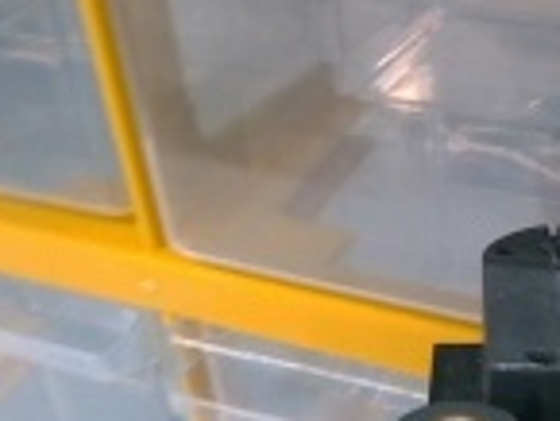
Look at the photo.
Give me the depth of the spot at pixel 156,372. 16.3 cm
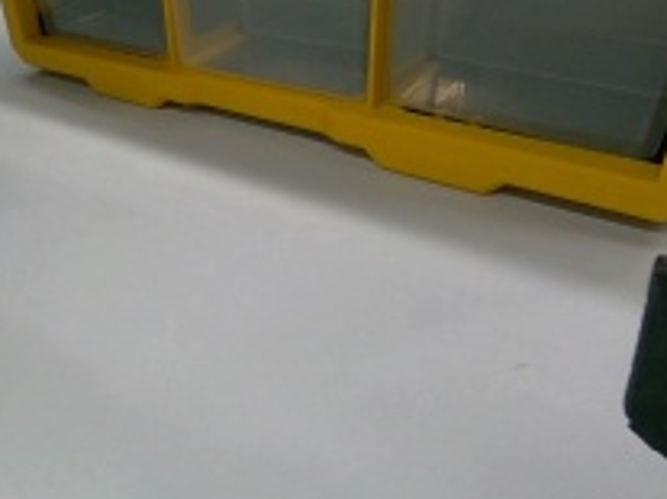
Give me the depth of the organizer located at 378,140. 32.4 cm
